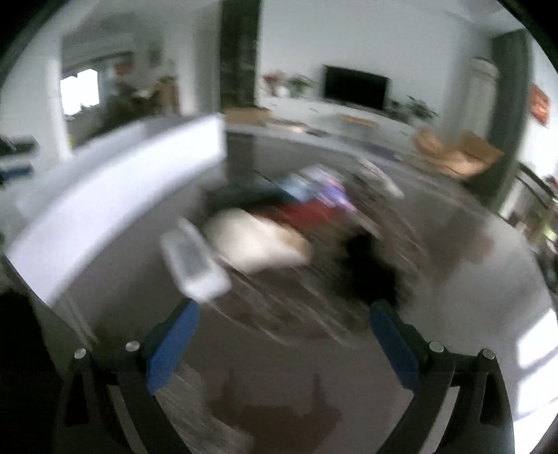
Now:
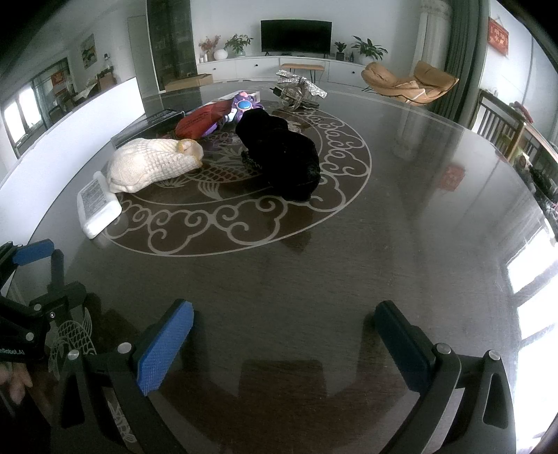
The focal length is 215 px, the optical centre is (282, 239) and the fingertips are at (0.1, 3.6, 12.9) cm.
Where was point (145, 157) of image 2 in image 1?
[256, 240]
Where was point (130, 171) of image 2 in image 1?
[241, 250]
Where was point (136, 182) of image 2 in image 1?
[247, 263]
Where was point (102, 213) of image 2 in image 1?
[206, 279]
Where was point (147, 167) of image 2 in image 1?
[259, 252]
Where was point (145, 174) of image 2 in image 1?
[257, 258]
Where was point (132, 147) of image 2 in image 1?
[240, 224]
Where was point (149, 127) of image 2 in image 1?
[250, 201]
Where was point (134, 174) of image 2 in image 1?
[245, 255]
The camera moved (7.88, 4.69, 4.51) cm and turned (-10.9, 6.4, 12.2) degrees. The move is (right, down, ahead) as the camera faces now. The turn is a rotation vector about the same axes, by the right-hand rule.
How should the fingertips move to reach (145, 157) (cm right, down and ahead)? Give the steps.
Same point in image 1: (256, 240)
Lens distortion: too large to triangulate
Depth: about 16.0 cm
Right of the camera: about -12.9 cm
Down from the camera: about -7.7 cm
Offset = (right, down, depth) - fingertips = (-12.9, -7.7, 16.0) - (0.1, 3.6, 12.9) = (-13.0, -11.3, 3.1) cm
Would closing now pinch that exact spot? no
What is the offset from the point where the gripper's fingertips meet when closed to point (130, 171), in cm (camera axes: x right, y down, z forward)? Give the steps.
Same point in image 1: (241, 250)
Lens distortion: too large to triangulate
Depth: about 15.5 cm
Right of the camera: about -14.1 cm
Down from the camera: about -6.3 cm
Offset = (right, down, depth) - fingertips = (-14.1, -6.3, 15.5) - (0.1, 3.6, 12.9) = (-14.2, -9.9, 2.6) cm
Would closing now pinch that exact spot? no
